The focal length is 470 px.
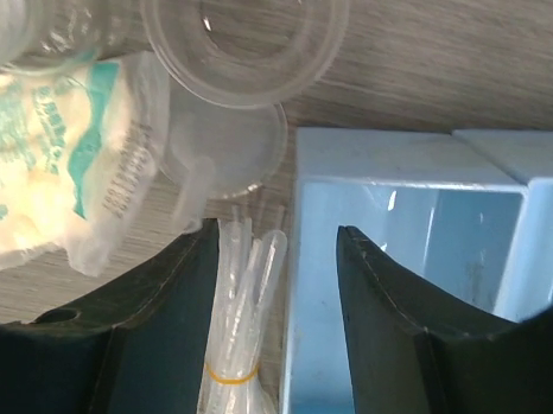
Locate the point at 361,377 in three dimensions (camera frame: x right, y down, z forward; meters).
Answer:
(0.019, 0.038, 0.105)

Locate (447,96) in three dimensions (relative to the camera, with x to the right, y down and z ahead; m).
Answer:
(0.078, -0.050, 0.207)

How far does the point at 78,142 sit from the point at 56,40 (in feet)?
0.174

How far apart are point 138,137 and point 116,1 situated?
54 millimetres

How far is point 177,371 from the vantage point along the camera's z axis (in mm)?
98

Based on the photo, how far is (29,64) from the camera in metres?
0.140

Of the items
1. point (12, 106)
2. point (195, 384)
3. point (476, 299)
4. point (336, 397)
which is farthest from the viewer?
point (336, 397)

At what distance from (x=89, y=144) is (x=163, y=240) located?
64 millimetres

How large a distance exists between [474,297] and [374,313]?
180 mm

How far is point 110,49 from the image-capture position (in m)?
0.188

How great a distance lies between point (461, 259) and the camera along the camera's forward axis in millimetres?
237

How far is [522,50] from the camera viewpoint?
0.655 feet

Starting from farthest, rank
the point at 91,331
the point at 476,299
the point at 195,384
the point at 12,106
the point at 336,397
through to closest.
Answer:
the point at 336,397 → the point at 476,299 → the point at 12,106 → the point at 195,384 → the point at 91,331

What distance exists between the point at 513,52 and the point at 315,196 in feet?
0.360

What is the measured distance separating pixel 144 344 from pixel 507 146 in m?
0.165

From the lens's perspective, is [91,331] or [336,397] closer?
[91,331]

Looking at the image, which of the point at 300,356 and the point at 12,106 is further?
the point at 300,356

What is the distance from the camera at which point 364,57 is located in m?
0.199

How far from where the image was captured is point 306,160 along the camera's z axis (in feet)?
0.539

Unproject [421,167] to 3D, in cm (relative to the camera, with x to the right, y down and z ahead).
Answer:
(5.0, -1.3, 15.7)

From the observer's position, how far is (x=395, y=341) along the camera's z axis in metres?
0.073

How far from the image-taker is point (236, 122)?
8.22 inches

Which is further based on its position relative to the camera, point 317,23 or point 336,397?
point 336,397
